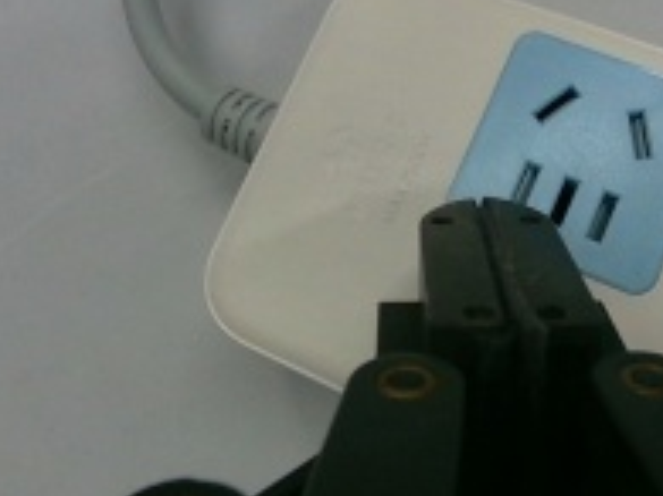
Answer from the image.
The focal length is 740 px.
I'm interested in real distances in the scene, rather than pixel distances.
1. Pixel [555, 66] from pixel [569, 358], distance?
5.8 cm
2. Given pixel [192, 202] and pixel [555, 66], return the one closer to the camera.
Pixel [555, 66]
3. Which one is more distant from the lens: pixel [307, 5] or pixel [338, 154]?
Pixel [307, 5]
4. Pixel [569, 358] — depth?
7.3 cm
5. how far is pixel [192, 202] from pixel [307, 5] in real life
5.0 cm
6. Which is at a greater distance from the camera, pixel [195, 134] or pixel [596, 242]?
Pixel [195, 134]
